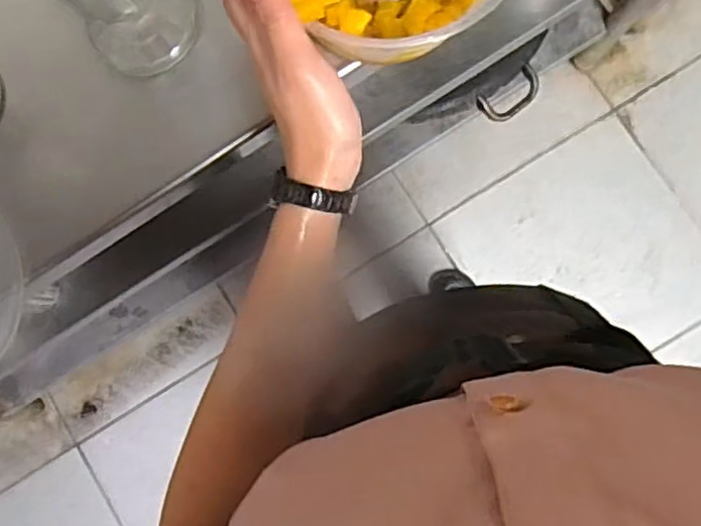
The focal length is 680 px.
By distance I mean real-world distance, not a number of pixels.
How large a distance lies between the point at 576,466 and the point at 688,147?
4.071ft

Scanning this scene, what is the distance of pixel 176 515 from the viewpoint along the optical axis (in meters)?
0.342

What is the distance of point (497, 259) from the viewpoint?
4.368 feet

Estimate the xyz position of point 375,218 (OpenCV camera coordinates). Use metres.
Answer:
(0.041, -0.086, 1.276)

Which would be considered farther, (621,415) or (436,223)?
(436,223)

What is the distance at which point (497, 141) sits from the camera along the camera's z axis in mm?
1339

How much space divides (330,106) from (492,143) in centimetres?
106.0

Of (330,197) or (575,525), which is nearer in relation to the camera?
(575,525)

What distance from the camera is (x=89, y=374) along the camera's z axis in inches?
49.73

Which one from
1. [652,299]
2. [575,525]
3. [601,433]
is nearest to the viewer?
[575,525]

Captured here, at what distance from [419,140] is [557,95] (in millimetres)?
348

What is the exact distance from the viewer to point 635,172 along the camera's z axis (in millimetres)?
1336

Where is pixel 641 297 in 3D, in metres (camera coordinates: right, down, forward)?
(0.511, 0.055, 1.317)

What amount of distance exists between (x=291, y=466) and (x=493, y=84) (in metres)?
0.959

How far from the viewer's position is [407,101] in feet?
2.778

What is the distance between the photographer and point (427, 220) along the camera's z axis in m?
1.319

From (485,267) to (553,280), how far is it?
12.2cm

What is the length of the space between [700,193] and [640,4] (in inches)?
14.31

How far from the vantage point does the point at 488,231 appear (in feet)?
4.383

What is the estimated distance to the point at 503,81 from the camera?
44.77 inches

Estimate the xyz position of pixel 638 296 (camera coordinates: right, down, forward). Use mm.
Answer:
(506, 53, 1317)

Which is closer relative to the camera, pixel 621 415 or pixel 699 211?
pixel 621 415

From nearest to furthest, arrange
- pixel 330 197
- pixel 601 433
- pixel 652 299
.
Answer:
1. pixel 601 433
2. pixel 330 197
3. pixel 652 299
